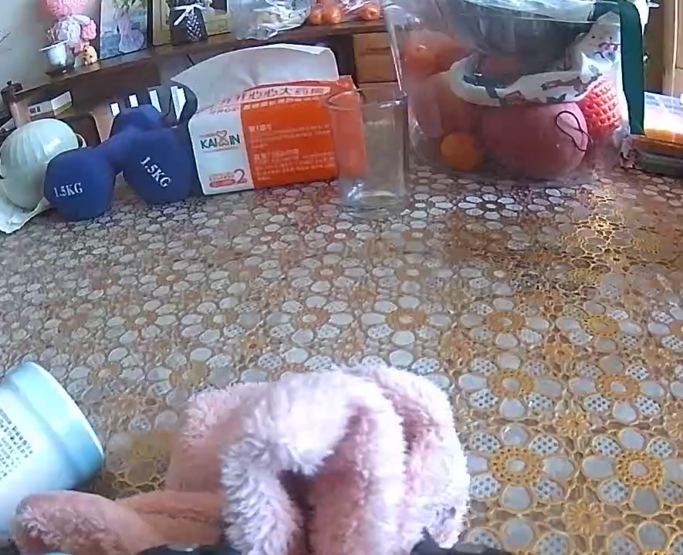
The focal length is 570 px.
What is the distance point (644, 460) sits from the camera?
0.639 feet

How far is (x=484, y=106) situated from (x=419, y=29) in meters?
0.112

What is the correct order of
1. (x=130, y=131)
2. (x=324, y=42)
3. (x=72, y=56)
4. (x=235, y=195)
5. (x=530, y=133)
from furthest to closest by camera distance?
(x=72, y=56)
(x=324, y=42)
(x=130, y=131)
(x=235, y=195)
(x=530, y=133)

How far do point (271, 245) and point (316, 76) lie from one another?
0.162 meters

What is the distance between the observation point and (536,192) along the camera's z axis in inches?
16.29

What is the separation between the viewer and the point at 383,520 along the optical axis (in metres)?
0.103

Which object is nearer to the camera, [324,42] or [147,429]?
[147,429]

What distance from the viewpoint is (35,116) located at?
1.782 meters

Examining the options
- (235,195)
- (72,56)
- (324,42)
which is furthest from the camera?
(72,56)

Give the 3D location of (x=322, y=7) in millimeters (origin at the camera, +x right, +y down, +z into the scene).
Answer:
(-51, -824, 1604)

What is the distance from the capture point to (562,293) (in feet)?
0.976

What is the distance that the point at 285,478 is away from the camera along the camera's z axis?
0.355 ft

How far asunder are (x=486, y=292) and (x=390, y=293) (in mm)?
52

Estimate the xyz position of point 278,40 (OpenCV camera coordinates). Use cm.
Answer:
(-17.7, -70.0, 157.7)

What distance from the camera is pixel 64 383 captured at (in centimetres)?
27.5

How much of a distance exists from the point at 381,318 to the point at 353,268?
0.056 meters

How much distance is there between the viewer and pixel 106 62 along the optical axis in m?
1.789

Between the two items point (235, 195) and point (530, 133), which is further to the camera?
point (235, 195)

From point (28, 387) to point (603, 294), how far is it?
0.283 m

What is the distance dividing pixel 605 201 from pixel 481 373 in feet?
0.746

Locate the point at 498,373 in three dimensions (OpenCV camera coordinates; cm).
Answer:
(7.0, 4.1, 24.7)

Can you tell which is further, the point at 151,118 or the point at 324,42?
the point at 324,42

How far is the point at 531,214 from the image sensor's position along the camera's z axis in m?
0.385
